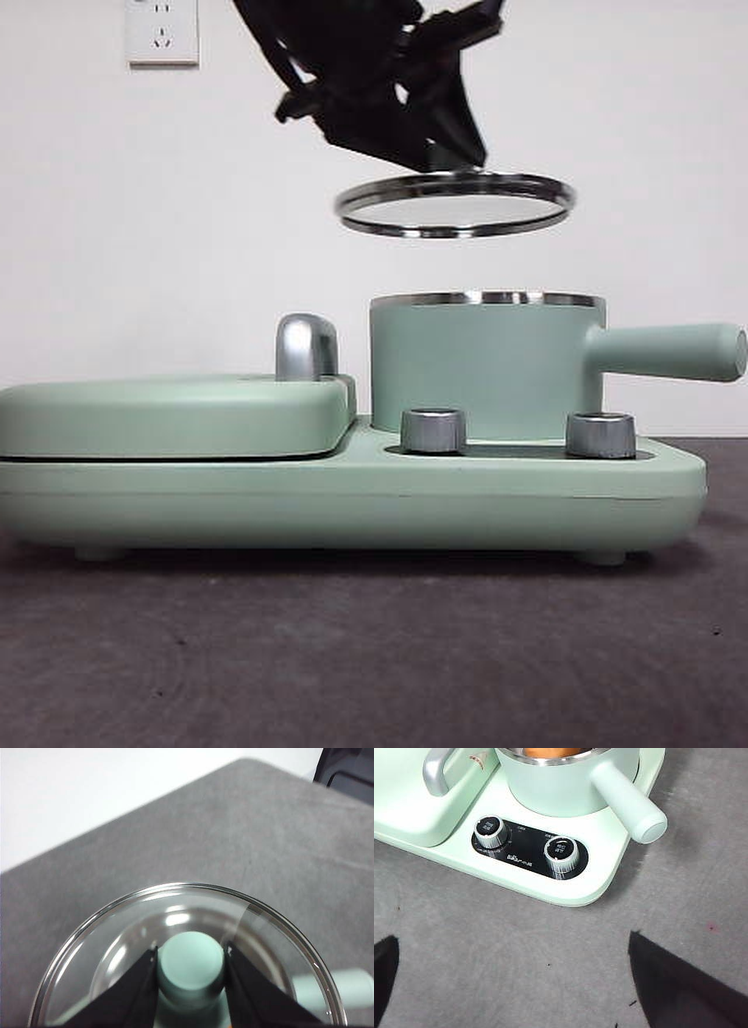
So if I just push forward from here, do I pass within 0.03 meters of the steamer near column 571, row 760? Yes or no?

No

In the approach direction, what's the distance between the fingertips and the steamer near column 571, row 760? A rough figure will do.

Approximately 0.24 meters

